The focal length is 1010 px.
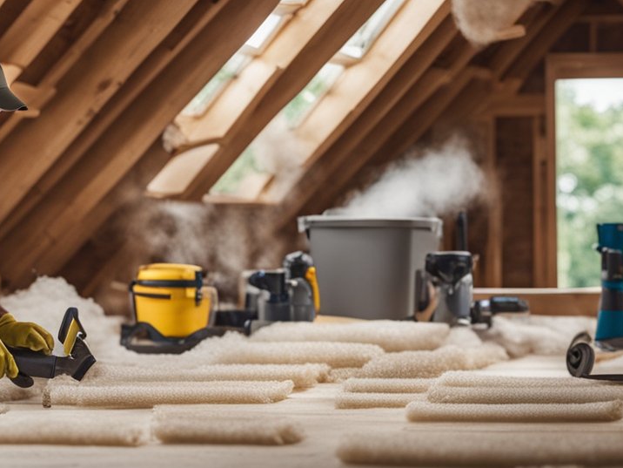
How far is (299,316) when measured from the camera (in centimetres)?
395

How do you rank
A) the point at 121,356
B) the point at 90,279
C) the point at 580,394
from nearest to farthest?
the point at 580,394, the point at 121,356, the point at 90,279

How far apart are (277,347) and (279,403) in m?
0.62

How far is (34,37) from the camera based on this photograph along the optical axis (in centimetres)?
324

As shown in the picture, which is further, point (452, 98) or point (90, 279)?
point (452, 98)

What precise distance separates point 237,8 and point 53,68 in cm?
79

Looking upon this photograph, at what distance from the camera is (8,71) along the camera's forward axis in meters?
3.27

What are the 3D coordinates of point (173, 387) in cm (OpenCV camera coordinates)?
(-33, 37, 243)

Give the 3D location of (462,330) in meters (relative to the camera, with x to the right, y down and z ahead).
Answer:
(0.57, 0.36, 3.84)

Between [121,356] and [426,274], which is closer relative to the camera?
[121,356]

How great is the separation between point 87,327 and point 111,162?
0.67 meters

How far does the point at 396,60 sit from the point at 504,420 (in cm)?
344

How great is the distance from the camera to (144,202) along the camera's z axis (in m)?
4.83

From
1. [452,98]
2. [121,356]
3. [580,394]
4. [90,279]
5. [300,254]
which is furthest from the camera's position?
[452,98]

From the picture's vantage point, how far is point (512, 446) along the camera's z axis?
66.0 inches

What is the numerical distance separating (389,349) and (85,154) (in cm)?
159

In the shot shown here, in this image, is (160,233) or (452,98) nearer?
(160,233)

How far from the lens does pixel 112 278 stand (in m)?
4.85

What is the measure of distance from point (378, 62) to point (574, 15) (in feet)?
7.30

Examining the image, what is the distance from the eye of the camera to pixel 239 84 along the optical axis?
476 centimetres

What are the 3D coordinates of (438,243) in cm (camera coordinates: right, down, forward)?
(58, 4, 462)

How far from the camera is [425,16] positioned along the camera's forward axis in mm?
5187

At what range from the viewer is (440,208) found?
7.15 metres
